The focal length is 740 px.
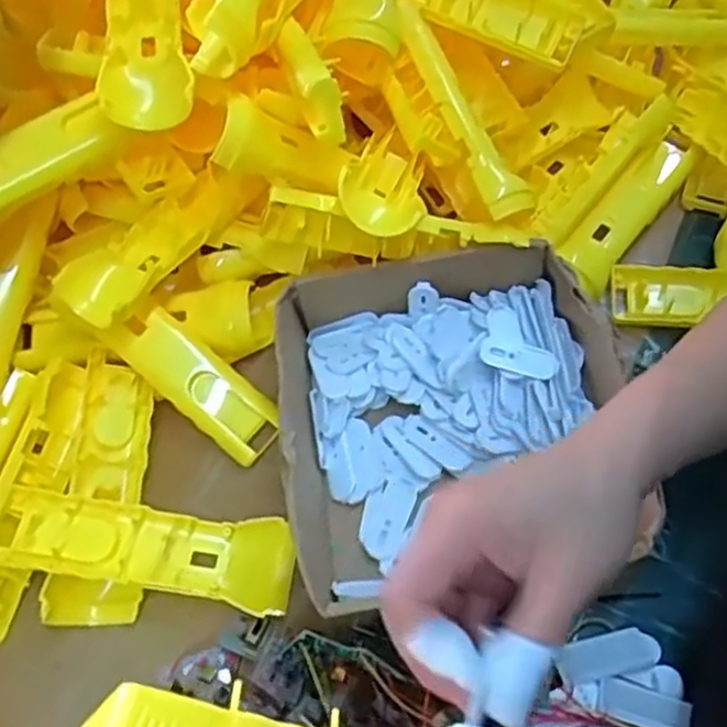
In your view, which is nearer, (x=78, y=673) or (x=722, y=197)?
(x=78, y=673)

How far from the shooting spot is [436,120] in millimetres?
461

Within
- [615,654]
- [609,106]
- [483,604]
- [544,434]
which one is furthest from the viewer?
[609,106]

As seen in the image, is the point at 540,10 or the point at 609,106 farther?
the point at 609,106

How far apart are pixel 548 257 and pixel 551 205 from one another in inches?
3.14

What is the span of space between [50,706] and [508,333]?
1.111 feet

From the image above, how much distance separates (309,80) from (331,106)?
1.8cm

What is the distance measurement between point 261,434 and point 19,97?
0.832ft

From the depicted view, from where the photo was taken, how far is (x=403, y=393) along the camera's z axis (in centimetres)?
47.3

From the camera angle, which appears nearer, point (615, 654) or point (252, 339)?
point (615, 654)

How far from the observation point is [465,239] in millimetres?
459

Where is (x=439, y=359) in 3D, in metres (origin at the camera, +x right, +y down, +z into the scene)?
(0.049, -0.003, 0.477)

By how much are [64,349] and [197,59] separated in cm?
20.8

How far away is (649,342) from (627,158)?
5.18 inches

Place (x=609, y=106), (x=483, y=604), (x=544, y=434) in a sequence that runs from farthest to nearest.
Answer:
(x=609, y=106) > (x=544, y=434) > (x=483, y=604)

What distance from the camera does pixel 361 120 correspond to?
564 millimetres

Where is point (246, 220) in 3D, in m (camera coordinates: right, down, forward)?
(-0.081, -0.100, 0.515)

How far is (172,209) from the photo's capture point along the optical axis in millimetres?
478

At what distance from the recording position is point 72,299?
1.477ft

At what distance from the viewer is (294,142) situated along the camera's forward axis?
1.497 feet

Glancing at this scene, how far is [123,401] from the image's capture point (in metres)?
0.48

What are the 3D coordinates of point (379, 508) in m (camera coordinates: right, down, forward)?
(0.010, 0.087, 0.457)

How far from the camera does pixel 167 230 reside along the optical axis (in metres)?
0.48
